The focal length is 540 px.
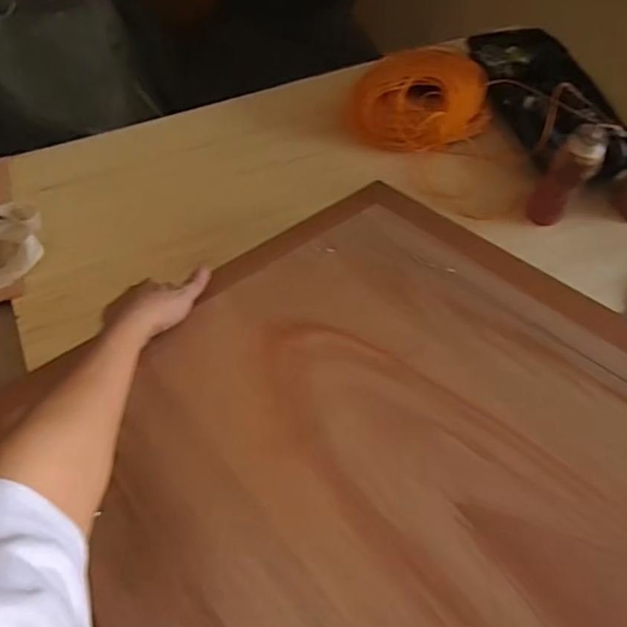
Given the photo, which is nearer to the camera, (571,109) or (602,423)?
(602,423)

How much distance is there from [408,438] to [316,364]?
0.403 ft

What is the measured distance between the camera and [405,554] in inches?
16.23

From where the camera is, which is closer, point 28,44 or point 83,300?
point 83,300

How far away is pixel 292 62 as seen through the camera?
72.74 inches

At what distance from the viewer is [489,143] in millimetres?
879

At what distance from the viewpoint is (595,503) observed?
428mm

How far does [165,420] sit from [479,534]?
0.288 m

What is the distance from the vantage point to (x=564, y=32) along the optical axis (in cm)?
151.9

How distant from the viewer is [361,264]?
63.8cm

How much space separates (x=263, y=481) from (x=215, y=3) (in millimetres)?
1636

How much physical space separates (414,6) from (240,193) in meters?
1.191

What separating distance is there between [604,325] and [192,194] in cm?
61.5

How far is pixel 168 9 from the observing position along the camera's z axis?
5.285ft

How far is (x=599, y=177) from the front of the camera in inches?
33.55

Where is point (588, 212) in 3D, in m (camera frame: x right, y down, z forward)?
(0.431, -0.158, 0.846)

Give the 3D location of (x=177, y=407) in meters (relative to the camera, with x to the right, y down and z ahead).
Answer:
(-0.129, 0.089, 0.516)

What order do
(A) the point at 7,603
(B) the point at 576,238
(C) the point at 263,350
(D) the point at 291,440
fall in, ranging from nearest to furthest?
1. (A) the point at 7,603
2. (D) the point at 291,440
3. (C) the point at 263,350
4. (B) the point at 576,238

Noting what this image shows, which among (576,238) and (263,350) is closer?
(263,350)

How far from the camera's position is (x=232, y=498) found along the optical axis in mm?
457

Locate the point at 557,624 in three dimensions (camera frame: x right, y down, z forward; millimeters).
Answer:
(167, 213, 370)

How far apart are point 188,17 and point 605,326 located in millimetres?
1577

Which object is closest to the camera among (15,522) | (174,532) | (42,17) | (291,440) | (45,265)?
(15,522)
